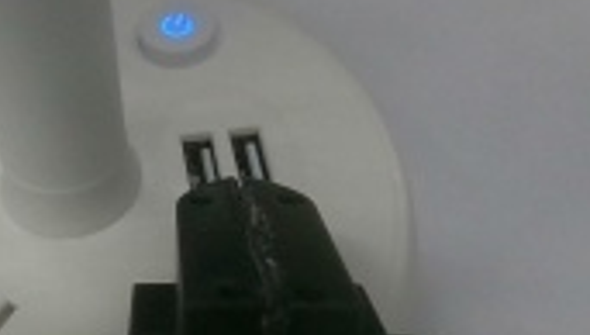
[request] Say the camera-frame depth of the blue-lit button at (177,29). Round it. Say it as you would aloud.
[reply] Fifteen centimetres.
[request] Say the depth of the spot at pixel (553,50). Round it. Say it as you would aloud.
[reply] Twenty centimetres.
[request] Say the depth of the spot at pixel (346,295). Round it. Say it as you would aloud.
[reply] Eight centimetres.
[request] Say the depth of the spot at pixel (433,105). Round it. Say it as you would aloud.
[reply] Nineteen centimetres.
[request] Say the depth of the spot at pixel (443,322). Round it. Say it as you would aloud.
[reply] Fifteen centimetres.
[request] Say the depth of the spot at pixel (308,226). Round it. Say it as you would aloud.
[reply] Nine centimetres.
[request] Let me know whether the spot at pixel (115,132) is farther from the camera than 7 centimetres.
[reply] Yep.
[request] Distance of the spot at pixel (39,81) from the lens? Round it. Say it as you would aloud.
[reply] Ten centimetres.
